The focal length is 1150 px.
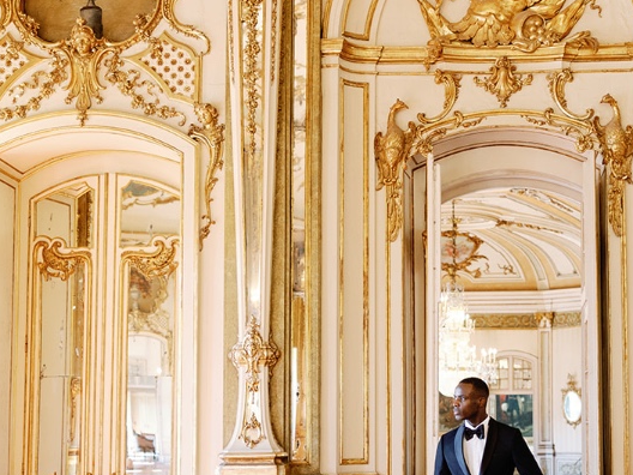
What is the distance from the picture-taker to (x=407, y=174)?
792 cm

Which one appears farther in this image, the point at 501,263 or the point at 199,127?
the point at 501,263

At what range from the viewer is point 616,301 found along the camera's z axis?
7.50 meters

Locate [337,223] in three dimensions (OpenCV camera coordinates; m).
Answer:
(0.14, -0.09, 7.75)

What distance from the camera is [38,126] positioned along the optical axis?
7.99m

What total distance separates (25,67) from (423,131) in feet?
8.80

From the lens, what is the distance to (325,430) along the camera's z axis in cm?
753

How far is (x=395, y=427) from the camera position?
7.61 m

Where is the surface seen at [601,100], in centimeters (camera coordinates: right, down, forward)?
(193, -94, 776)

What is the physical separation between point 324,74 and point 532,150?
1604 mm

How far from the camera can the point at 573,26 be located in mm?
7917

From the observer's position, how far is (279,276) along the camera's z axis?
754cm

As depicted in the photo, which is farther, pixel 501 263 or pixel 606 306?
pixel 501 263

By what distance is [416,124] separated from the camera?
791 cm

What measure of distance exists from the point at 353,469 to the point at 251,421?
770mm

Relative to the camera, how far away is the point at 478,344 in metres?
22.8

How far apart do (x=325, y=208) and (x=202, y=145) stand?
2.99 feet

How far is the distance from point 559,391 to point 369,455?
50.2ft

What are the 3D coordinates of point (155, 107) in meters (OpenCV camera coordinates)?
(-1.05, -0.85, 7.94)

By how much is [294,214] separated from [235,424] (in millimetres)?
1410
